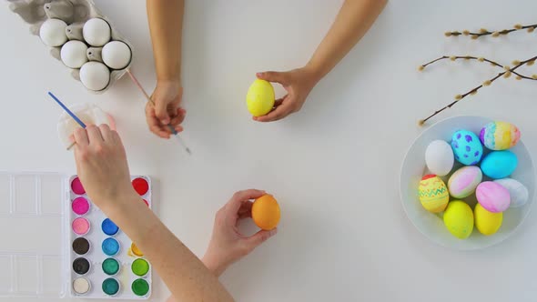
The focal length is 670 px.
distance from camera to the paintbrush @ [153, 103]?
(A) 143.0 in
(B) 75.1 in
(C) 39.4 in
C
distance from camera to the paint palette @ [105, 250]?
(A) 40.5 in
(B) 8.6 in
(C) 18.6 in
A
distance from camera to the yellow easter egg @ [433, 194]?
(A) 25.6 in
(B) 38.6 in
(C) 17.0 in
B
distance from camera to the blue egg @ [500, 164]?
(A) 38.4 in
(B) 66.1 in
A
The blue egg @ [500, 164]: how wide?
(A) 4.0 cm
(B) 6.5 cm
A
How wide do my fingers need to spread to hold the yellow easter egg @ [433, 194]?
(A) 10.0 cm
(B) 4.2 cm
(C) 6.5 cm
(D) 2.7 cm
B
